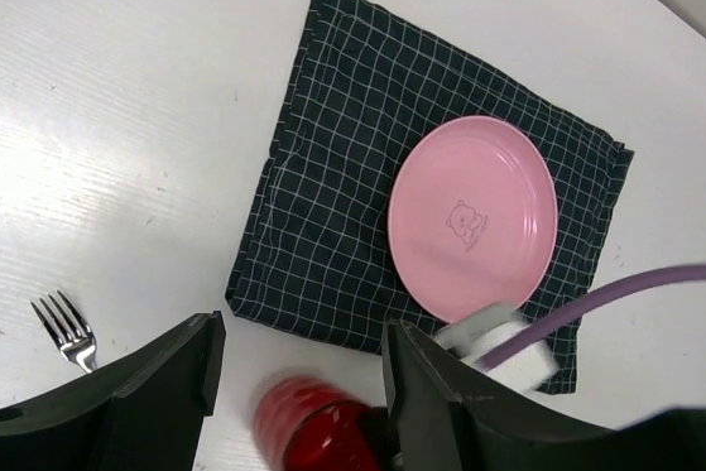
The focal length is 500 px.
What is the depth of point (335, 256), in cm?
43.8
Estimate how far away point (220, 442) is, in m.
0.427
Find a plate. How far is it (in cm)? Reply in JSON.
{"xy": [474, 217], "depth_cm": 49.5}
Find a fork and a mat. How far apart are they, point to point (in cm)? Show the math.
Fork: at (67, 328), depth ≈ 37.0 cm
Mat: at (332, 192), depth ≈ 42.6 cm
Offset across the image ≈ 22.9 cm
Depth offset = 42.6 − 37.0 = 5.6 cm
Total distance = √(offset across the image² + depth offset²) = √(22.9² + 5.6²) = 23.6 cm
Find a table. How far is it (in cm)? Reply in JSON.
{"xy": [67, 116], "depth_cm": 35.6}
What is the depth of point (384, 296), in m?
0.459
